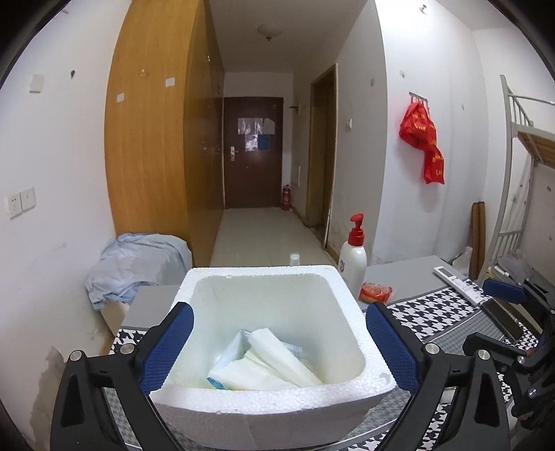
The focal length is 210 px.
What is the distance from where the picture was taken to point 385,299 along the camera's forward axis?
0.404m

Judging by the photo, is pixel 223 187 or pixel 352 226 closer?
pixel 352 226

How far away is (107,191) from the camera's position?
1.057 meters

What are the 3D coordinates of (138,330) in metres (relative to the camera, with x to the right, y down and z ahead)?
(-0.273, 0.173, 0.323)

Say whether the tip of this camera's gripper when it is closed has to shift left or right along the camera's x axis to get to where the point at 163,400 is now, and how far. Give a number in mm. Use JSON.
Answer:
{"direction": "left", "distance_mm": 73}

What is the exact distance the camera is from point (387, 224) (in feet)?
4.597

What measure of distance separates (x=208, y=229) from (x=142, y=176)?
1.004 meters

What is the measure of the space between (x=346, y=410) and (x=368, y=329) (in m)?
0.068

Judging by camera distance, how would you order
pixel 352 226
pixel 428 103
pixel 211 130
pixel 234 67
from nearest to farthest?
pixel 428 103, pixel 352 226, pixel 211 130, pixel 234 67

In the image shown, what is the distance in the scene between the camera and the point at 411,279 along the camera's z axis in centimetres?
49.7

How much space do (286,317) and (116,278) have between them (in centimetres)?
102.9

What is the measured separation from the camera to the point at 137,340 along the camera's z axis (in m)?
0.300

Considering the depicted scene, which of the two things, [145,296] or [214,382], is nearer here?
[214,382]

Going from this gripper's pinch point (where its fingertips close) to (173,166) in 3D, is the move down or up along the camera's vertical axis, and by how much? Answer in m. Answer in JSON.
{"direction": "up", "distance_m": 0.481}

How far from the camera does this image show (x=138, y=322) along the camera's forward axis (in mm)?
342

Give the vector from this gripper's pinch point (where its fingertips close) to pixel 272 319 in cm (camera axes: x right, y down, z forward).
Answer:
(-0.9, 6.8, 13.4)

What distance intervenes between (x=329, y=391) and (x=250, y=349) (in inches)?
6.17

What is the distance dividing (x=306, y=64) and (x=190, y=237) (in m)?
2.913

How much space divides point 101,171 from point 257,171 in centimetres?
289.3

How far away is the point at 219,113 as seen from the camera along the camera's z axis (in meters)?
2.792

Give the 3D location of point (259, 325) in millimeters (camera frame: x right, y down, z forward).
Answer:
(-26, 112, 268)

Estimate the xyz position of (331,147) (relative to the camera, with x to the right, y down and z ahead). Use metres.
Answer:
(0.563, -1.001, 2.089)

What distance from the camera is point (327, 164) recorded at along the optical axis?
7.910 feet

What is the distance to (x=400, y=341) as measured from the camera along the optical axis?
72 millimetres

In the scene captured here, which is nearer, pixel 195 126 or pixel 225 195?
pixel 195 126

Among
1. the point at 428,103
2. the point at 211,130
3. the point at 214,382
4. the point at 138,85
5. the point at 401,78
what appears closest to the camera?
the point at 214,382

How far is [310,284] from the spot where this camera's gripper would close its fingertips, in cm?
12.1
